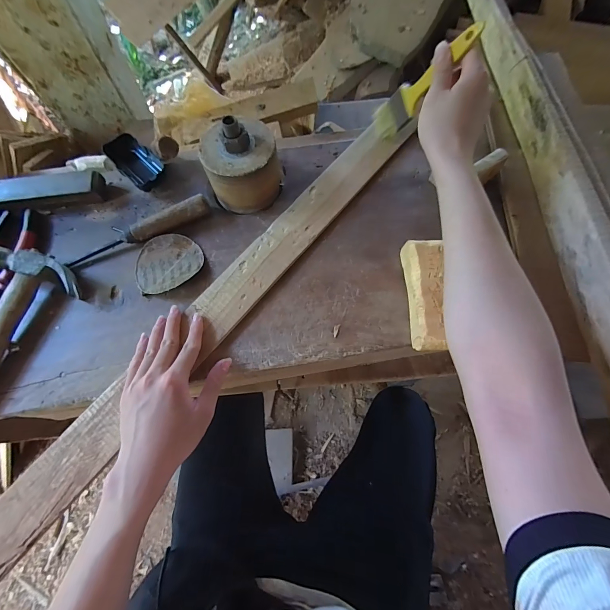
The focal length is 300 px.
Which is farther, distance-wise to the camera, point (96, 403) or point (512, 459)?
point (96, 403)

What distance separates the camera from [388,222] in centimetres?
42.9

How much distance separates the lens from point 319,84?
133.3 cm

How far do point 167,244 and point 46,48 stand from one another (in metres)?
0.44

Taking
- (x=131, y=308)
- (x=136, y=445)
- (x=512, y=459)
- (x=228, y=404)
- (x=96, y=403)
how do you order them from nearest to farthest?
(x=512, y=459)
(x=136, y=445)
(x=96, y=403)
(x=131, y=308)
(x=228, y=404)

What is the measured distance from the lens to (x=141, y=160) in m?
0.47

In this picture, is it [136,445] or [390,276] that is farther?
[390,276]

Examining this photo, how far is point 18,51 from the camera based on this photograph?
516 mm

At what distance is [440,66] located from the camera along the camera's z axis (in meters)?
0.35

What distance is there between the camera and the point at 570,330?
1.181 ft

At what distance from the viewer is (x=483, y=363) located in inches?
10.96

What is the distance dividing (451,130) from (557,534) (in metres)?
0.37

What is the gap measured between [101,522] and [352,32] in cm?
177.8

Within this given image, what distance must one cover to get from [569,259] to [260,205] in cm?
40.1

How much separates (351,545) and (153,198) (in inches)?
24.72

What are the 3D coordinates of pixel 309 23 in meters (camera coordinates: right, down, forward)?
(0.028, -1.583, 1.707)

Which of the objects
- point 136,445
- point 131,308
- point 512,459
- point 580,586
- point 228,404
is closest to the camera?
point 580,586

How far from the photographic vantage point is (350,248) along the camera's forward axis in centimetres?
41.7

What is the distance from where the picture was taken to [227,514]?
479mm

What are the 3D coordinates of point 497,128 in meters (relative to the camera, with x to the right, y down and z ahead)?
(0.304, -0.277, 0.479)

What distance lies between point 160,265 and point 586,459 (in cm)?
48.6

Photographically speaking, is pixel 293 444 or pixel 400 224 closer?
pixel 400 224

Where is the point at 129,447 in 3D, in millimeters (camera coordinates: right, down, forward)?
(-170, 138, 295)
